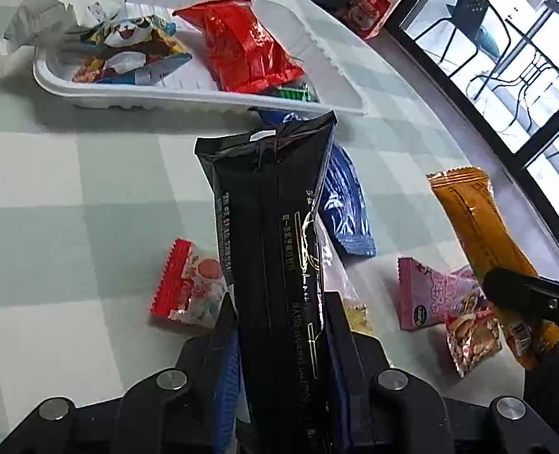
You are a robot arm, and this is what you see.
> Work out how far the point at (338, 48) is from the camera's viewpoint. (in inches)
~21.7 inches
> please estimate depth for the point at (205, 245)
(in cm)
~24.0 centimetres
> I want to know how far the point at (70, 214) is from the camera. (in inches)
~8.1 inches
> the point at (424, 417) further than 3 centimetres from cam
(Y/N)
Y
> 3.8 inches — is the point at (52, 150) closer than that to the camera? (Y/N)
N
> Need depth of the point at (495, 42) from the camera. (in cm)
~245.2 centimetres
